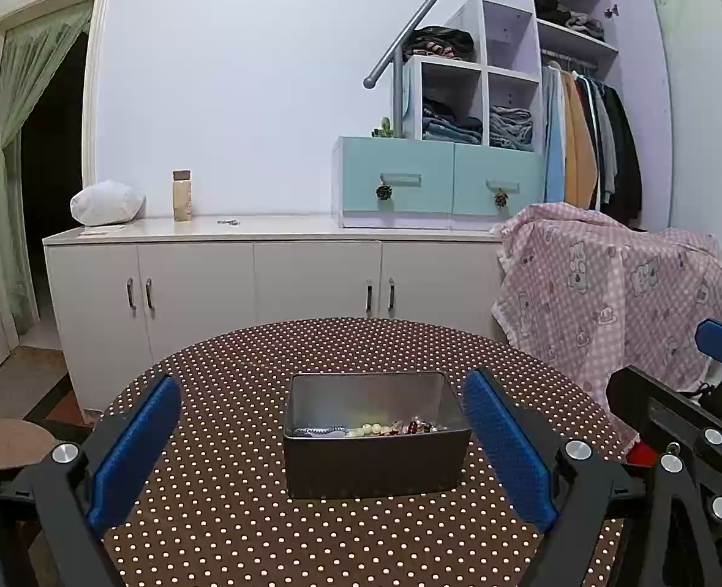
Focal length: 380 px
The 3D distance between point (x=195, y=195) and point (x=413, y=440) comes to 1440 millimeters.
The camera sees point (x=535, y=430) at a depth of 84 millimeters.
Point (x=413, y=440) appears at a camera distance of 256 millimeters.
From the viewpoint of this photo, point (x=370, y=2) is 1234 millimeters away.
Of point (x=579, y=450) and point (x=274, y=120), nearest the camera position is point (x=579, y=450).
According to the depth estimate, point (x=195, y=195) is 1402 millimeters from the camera.
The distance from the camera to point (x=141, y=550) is 187 millimeters.
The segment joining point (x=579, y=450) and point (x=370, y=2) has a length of 1698 millimeters.
